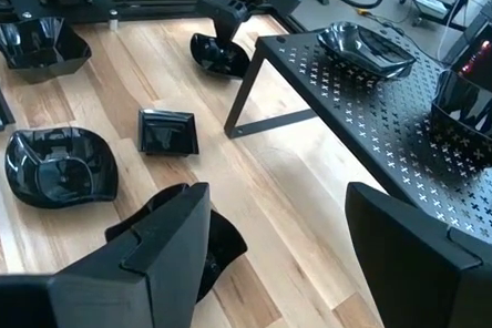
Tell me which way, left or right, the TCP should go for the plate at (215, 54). Left.
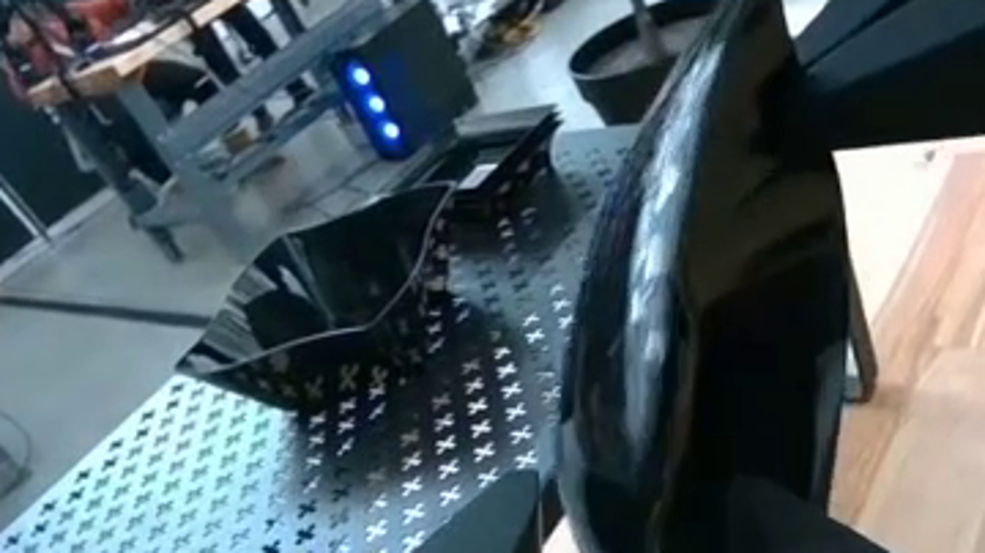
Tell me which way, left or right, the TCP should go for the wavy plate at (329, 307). Left.
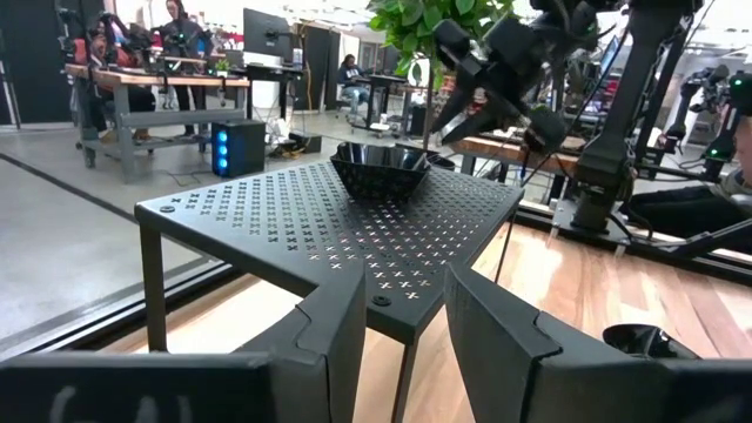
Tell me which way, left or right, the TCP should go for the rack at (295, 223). Left.
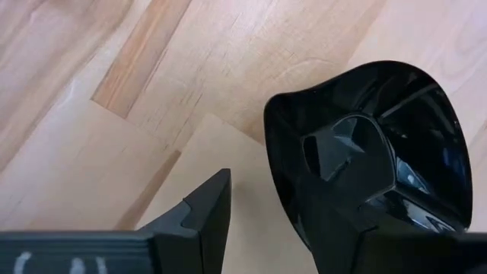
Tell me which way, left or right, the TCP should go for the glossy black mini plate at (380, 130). Right.
